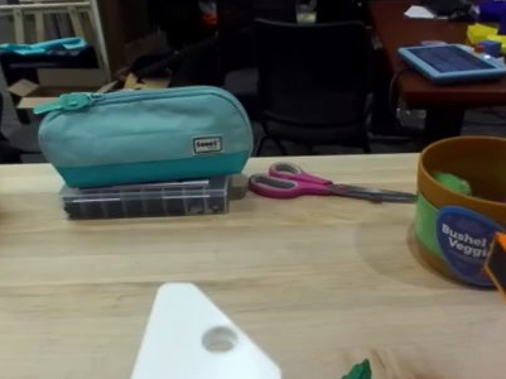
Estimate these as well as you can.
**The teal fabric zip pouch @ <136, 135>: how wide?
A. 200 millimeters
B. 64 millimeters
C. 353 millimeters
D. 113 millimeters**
D.

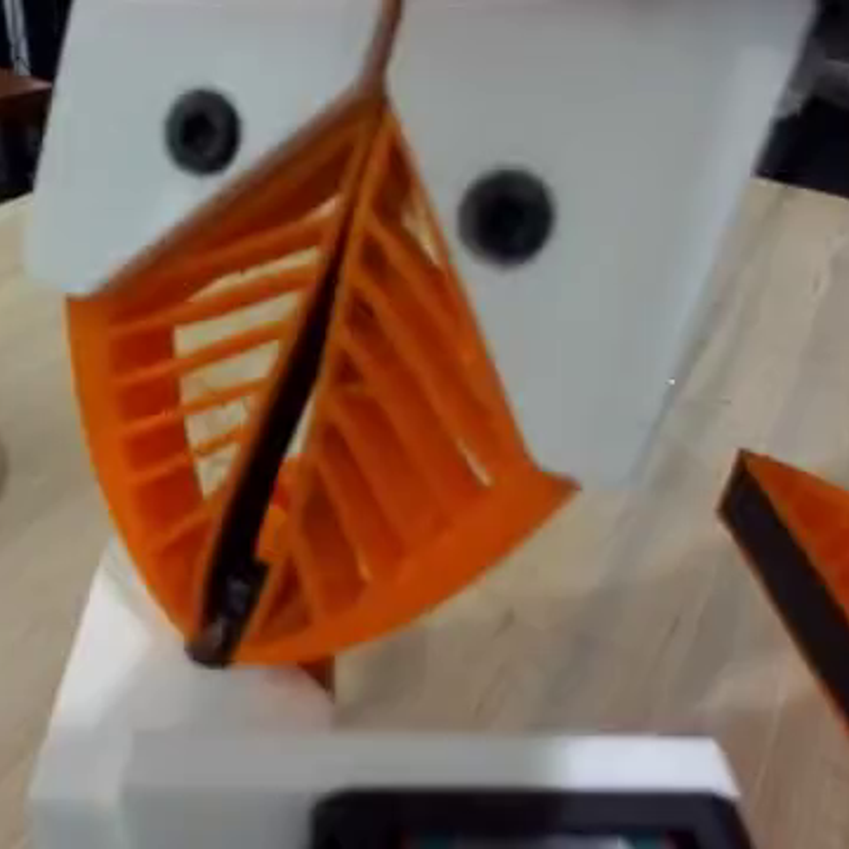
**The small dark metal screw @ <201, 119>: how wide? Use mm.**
11 millimeters

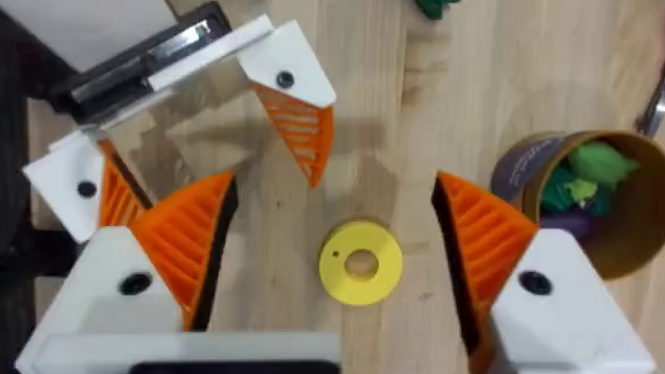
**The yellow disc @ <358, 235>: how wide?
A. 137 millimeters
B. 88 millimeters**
B.

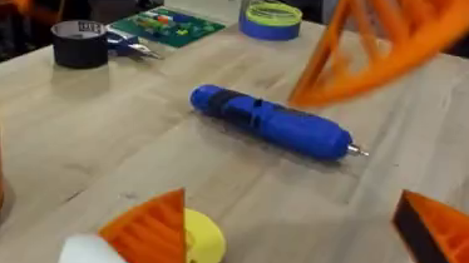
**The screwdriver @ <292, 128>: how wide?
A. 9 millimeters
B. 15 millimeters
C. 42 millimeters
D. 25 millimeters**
C.

